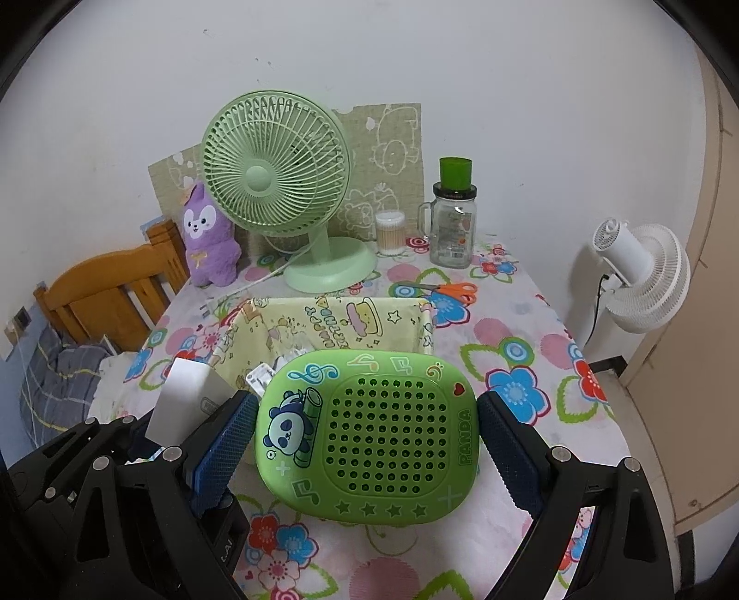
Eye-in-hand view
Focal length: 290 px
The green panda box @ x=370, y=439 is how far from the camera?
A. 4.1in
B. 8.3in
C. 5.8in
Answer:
A
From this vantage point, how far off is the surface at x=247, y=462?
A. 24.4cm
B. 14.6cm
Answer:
A
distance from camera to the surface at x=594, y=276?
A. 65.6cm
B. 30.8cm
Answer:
A
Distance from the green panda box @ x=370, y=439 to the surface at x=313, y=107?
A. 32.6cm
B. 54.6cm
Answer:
A
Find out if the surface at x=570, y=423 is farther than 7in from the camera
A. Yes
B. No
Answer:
A
